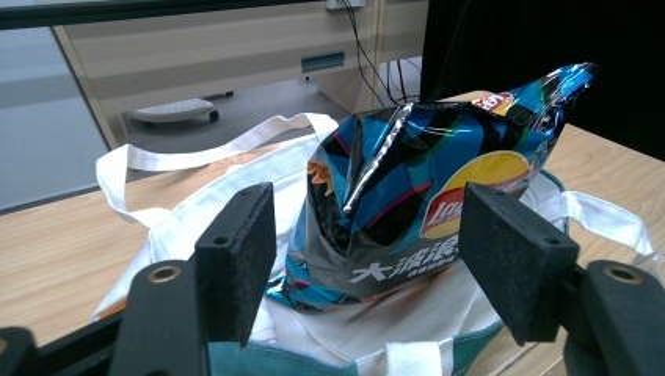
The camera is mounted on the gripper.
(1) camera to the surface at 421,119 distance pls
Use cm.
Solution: 13.7 centimeters.
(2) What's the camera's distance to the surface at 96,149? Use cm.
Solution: 117.7 centimeters.
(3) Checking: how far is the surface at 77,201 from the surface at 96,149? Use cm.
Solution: 96.7 centimeters.
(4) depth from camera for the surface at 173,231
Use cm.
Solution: 24.9 centimeters.
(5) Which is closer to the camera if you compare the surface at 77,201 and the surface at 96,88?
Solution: The surface at 77,201.
